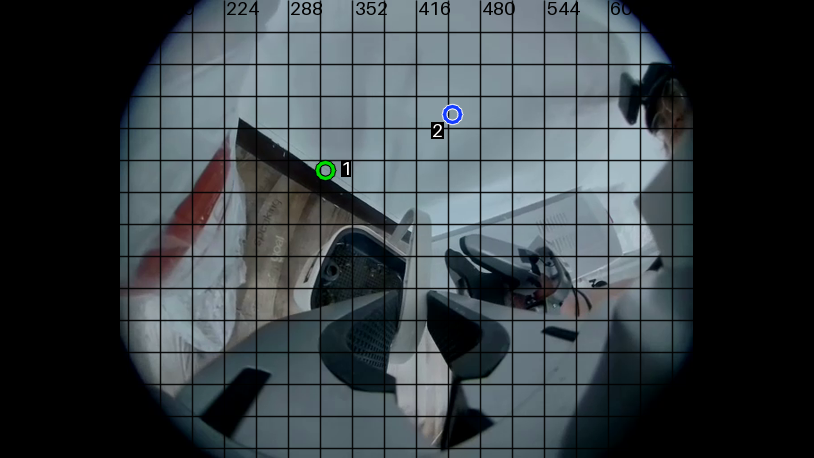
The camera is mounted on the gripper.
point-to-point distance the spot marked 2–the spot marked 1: 31cm.
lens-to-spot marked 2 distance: 20cm.
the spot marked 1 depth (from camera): 29cm.
